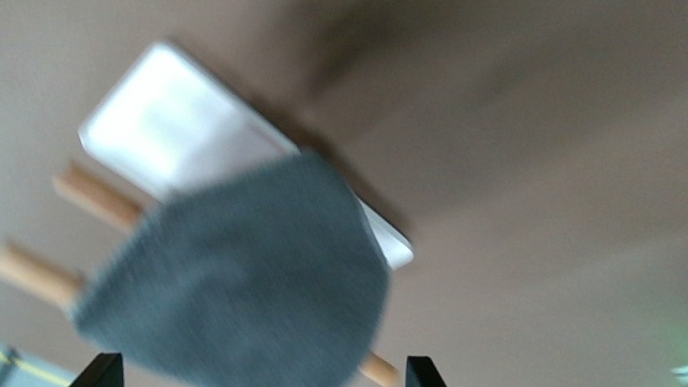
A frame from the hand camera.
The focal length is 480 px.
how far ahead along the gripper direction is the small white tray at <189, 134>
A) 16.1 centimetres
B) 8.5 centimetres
A
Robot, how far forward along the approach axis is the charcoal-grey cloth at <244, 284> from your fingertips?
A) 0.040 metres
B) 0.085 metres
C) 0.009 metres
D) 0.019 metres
B
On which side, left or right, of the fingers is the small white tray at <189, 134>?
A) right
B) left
B
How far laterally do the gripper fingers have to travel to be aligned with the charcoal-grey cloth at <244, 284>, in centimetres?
Left by 1.7 centimetres
